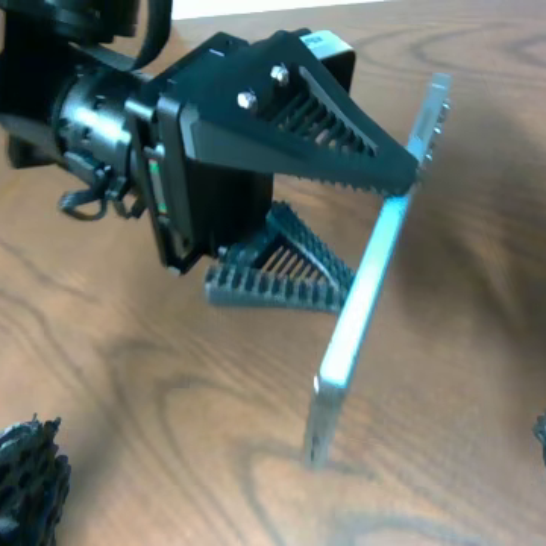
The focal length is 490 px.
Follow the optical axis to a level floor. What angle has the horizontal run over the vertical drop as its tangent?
around 44°
